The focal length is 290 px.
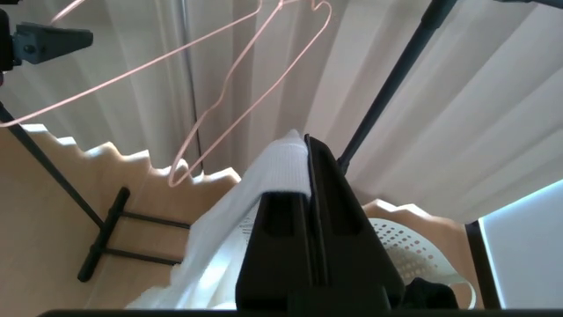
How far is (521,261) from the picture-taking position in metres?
1.188

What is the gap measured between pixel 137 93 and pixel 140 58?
0.150m

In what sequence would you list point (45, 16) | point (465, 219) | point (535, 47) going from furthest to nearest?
point (465, 219), point (45, 16), point (535, 47)

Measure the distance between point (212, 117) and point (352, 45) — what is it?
1.842 ft

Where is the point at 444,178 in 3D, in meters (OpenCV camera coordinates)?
(0.691, 0.081, 1.191)

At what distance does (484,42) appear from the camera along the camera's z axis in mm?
701

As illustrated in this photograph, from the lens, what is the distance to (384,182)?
1.280 m

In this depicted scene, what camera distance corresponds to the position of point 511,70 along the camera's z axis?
2.443ft

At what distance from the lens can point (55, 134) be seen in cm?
138.0

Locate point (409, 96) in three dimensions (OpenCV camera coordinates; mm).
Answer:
(402, -192, 880)

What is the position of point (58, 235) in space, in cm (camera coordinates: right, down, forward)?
(-91.4, 31.8, 118.2)

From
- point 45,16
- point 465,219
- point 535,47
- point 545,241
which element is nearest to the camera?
point 535,47

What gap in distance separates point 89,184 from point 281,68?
106.5cm

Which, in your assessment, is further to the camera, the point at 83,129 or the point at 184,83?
the point at 83,129

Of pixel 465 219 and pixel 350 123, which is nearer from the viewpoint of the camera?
pixel 350 123

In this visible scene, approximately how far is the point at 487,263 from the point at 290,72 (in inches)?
51.02

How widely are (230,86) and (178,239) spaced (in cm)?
70.9

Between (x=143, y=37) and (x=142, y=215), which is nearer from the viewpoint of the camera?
(x=143, y=37)

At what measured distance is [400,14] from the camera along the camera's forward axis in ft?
2.312

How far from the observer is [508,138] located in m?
0.952

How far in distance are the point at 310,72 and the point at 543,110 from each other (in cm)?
69.2

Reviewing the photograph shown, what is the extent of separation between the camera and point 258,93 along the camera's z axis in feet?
3.135

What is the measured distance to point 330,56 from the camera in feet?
2.619
